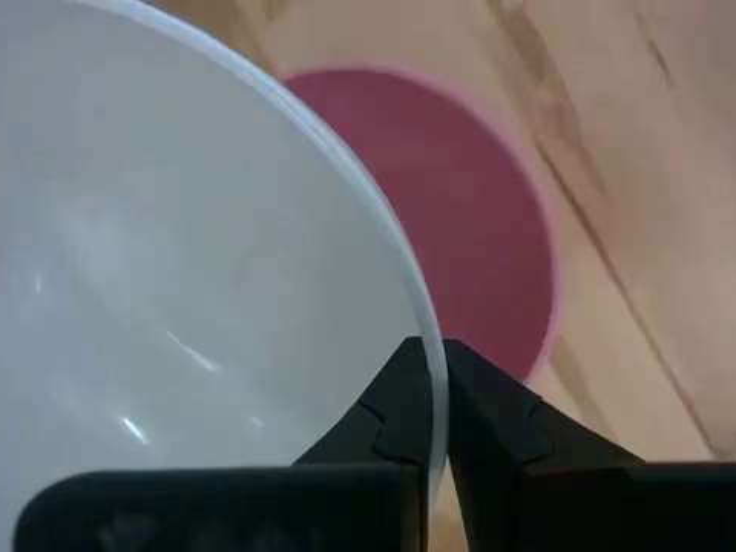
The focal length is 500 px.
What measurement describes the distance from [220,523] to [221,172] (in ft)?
0.31

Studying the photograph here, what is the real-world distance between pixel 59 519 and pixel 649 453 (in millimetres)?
253

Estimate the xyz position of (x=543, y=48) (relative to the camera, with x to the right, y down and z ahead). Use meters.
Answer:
(0.073, -0.095, 0.202)

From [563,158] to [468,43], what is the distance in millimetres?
65

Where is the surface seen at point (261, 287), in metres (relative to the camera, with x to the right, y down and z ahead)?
(-0.027, 0.003, 0.129)

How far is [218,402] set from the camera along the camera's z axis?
0.463 ft

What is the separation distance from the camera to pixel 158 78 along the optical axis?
0.351 feet

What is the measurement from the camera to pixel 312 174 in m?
0.11

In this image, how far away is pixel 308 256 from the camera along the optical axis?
4.69 inches

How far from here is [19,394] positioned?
140 mm

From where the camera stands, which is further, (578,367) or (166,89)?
(578,367)

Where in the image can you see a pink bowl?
[446,201]

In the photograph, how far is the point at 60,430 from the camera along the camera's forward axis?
5.59 inches

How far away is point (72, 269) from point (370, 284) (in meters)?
0.08

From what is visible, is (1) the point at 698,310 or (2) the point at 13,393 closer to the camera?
(2) the point at 13,393

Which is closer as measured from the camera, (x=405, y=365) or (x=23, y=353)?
(x=405, y=365)

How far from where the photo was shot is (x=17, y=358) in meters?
0.14

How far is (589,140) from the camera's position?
20.4cm
